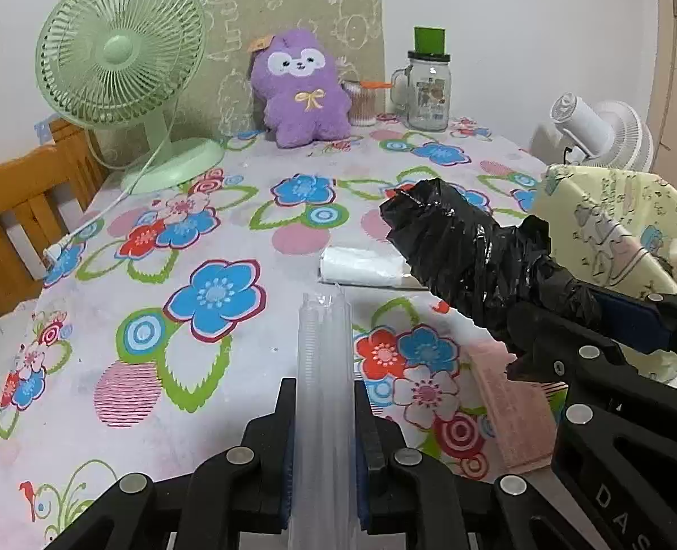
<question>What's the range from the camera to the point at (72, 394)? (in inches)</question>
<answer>7.6 inches from the camera.</answer>
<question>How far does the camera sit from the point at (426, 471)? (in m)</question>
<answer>0.069 metres or so.</answer>
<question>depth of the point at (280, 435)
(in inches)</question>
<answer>Roughly 3.2 inches.</answer>
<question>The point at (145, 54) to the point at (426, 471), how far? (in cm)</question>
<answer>About 44.6 centimetres apart.</answer>
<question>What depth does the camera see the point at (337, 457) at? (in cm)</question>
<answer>About 8.2 centimetres.</answer>
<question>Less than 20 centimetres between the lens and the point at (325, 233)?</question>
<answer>No.</answer>
